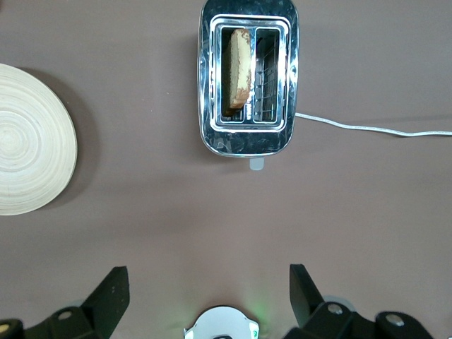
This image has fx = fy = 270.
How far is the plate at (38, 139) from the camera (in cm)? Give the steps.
Real size ≈ 25.9 cm
Opposite edges: (38, 80), (38, 207)
Size in pixels = 207 - 80 = 127 px
Distance = focal length · real size / size in pixels = 270 · 25.9 / 127 = 55.1 cm
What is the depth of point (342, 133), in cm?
62.5
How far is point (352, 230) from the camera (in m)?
0.672
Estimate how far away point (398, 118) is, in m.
0.628
